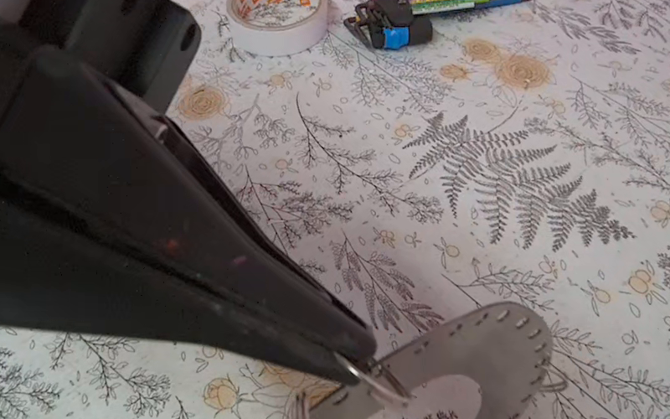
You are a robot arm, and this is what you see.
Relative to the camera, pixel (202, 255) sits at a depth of 10.2 cm.
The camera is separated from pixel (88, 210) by 9.5 cm.
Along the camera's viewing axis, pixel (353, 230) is 37.1 cm out.
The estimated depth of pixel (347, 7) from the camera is 53.5 cm.
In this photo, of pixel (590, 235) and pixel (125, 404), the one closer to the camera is pixel (125, 404).
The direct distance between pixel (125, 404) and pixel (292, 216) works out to 14.7 cm.
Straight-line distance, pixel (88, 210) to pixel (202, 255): 2.1 cm.
